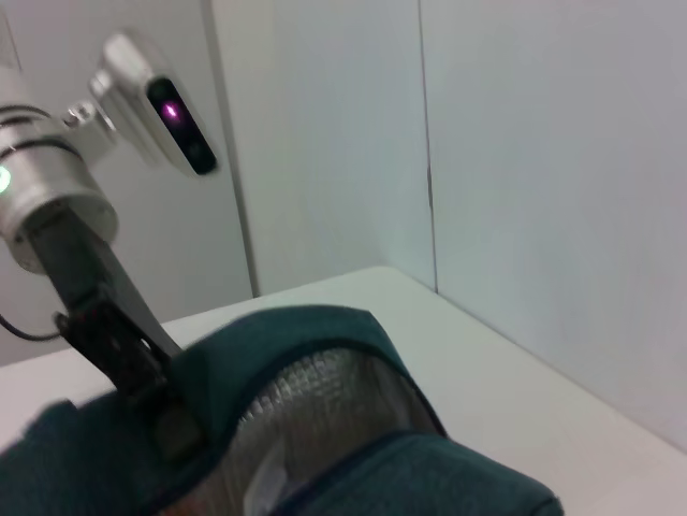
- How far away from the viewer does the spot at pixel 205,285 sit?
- 59.2 in.
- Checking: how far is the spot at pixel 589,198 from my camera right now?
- 19.2 in.
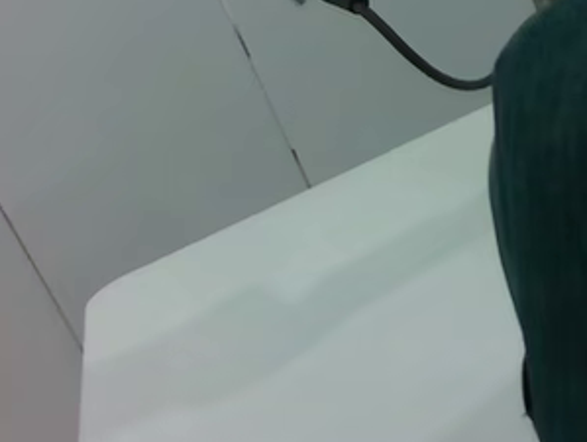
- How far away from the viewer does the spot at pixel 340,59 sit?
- 58.4 in.
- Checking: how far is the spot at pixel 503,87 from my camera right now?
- 8.7 in.
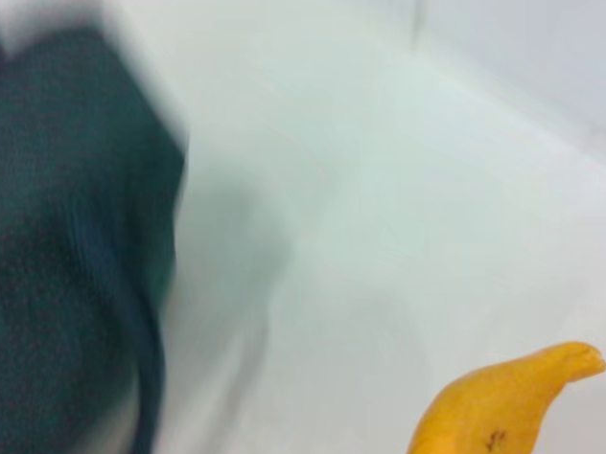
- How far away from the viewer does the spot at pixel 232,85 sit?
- 17.2 in.
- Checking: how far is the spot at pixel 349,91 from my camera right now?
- 16.6 in.
